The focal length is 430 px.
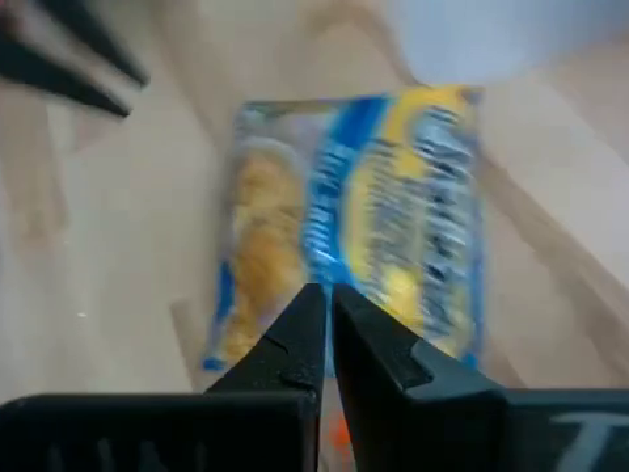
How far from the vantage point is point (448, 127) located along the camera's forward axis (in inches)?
6.79

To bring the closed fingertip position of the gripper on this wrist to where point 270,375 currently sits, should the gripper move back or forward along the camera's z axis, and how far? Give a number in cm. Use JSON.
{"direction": "back", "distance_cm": 4.7}

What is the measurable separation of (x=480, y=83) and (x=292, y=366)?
19.7 cm

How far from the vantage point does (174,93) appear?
26.0 centimetres

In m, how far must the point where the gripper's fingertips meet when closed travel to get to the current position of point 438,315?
0.072

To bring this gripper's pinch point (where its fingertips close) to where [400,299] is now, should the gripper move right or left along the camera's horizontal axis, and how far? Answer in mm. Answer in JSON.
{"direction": "right", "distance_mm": 28}

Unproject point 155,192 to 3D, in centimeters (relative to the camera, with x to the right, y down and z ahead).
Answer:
(-9.1, -2.5, 23.9)

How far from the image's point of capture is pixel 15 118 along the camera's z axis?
287mm

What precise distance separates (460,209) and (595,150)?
0.253ft

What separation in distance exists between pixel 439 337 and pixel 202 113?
7.11 inches

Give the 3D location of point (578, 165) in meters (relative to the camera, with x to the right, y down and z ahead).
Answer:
(0.116, -0.031, 0.193)

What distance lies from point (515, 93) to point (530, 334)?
4.52 inches

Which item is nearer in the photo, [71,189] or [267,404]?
[267,404]

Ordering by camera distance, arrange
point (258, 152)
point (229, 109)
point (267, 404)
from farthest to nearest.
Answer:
point (229, 109) > point (258, 152) > point (267, 404)

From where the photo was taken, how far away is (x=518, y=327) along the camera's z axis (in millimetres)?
176

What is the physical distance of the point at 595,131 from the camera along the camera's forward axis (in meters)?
0.196

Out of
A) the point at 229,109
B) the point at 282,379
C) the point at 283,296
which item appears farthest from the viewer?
the point at 229,109

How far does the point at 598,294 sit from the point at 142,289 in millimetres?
208

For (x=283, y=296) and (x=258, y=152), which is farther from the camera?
(x=258, y=152)

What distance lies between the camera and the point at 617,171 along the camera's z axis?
0.618 ft

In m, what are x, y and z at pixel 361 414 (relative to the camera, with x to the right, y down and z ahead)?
(0.009, 0.034, 0.081)

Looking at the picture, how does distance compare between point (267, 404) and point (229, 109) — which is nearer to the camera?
point (267, 404)

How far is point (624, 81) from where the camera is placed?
20.1cm

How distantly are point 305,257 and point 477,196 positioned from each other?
0.279ft

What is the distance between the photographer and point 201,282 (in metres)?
0.213

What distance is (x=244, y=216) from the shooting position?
0.634 ft

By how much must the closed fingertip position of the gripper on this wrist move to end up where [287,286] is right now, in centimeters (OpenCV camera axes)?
(-1.6, 0.3, 6.6)
